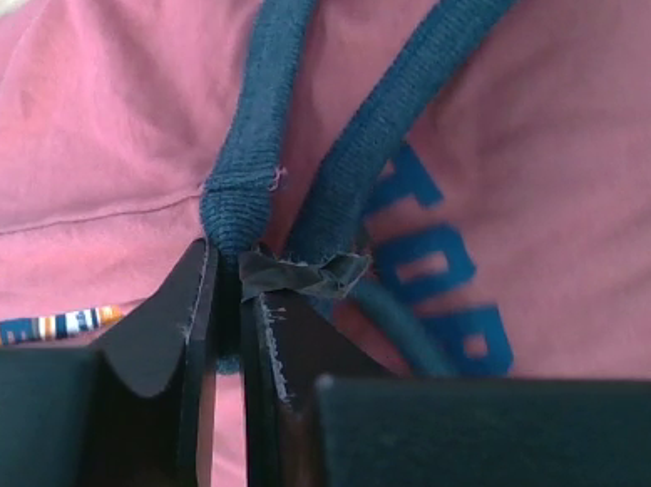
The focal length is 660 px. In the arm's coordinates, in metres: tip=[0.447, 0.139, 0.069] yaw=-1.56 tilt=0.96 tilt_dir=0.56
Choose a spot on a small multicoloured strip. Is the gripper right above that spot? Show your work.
Small multicoloured strip: pixel (47, 322)
Going straight down, the gripper lands at: (341, 231)
Offset right in the image ≈ -0.118 m
Offset up in the image ≈ -0.047 m
Image right, in the arm's axes = (cos(yaw), sin(yaw)) = (cos(-1.56), sin(-1.56)) = (0.011, -1.000)
Image up, in the arm's axes = (-sin(yaw), cos(yaw)) = (1.000, 0.011)
Move = offset right × image right + offset up × image up = -0.118 × (0.011, -1.000) + (-0.047) × (1.000, 0.011) = (-0.048, 0.117) m
Goal = tip + move = (0.447, 0.139) + (-0.048, 0.117) = (0.399, 0.256) m
Distance to move = √((-0.048)² + 0.117²) = 0.126 m
Lined up (within 0.02 m)? 0.126 ≥ 0.02, so no
